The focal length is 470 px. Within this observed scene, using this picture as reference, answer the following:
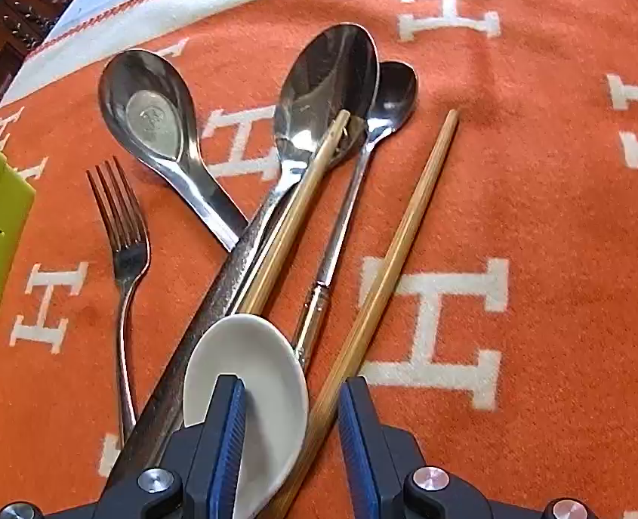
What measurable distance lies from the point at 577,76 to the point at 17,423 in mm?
280

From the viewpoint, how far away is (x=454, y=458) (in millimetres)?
112

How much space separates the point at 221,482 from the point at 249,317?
0.050 metres

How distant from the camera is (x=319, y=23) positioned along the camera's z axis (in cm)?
21.0

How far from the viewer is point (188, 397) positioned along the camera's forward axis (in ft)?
0.416

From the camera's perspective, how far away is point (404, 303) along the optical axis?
5.38 inches

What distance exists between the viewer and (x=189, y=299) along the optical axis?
165 mm

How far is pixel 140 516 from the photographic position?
64 mm

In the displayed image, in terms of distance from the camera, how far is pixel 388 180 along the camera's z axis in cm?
15.6

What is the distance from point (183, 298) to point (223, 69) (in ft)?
0.406

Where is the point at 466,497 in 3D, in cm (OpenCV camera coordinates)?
(2.7, 4.2, 7.2)

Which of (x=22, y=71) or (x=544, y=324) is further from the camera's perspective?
(x=22, y=71)

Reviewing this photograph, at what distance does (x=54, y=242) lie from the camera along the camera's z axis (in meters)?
0.213

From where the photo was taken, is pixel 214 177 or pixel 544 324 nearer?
pixel 544 324

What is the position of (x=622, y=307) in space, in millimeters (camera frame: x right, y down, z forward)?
(88, 13, 113)

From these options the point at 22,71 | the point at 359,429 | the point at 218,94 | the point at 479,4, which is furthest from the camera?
the point at 22,71

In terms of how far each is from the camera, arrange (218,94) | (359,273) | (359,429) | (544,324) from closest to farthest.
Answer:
(359,429), (544,324), (359,273), (218,94)

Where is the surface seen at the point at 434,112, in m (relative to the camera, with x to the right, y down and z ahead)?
(0.043, -0.054, 0.161)

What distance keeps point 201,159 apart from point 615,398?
17.9 centimetres

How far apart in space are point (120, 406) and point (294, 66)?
148mm

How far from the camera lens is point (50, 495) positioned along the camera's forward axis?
14.9 cm

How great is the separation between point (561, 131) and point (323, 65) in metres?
0.092

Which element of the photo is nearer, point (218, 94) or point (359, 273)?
point (359, 273)
